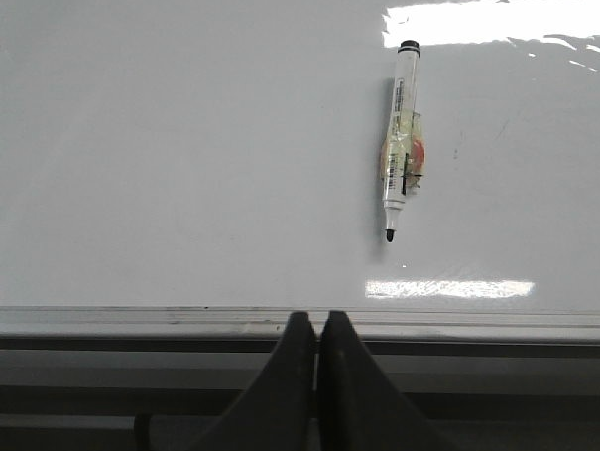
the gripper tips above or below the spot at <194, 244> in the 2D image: below
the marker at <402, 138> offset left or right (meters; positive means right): 0.059
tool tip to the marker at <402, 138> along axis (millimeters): 221
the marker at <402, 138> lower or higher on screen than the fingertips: higher
